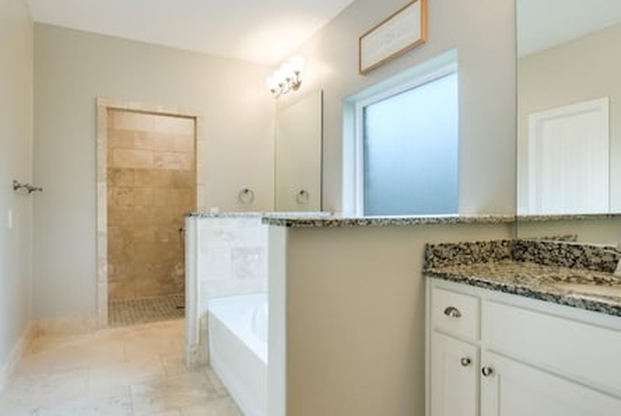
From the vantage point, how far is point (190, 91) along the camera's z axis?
12.0ft

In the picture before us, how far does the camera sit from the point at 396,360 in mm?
1375

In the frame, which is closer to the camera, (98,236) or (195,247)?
(195,247)

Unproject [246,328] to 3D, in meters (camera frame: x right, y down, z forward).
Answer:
(-0.37, 0.70, 2.14)

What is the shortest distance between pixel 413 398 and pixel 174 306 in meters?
3.46

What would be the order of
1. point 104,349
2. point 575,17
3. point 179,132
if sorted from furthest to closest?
1. point 179,132
2. point 104,349
3. point 575,17

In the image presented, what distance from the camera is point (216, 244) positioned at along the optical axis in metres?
2.55

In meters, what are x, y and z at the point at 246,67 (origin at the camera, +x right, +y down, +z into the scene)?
(-0.68, -1.51, 3.91)

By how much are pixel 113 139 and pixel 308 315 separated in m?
4.24

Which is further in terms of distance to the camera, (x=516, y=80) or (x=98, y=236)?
(x=98, y=236)

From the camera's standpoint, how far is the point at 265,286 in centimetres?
272

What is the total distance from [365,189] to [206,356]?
1.71 m

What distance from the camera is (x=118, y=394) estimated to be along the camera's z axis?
84.5 inches

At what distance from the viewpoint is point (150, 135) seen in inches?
184

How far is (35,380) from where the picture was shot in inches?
92.2

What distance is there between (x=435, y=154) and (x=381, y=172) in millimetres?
559

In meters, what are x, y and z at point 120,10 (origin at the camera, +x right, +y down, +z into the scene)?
(-1.51, -1.58, 2.94)

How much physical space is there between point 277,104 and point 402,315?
311 centimetres

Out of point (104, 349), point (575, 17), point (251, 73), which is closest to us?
point (575, 17)

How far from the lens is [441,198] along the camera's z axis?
222 centimetres

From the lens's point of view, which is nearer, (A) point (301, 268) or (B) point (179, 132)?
(A) point (301, 268)

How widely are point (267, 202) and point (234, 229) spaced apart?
1.46m

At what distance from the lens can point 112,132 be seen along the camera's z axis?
4.50m
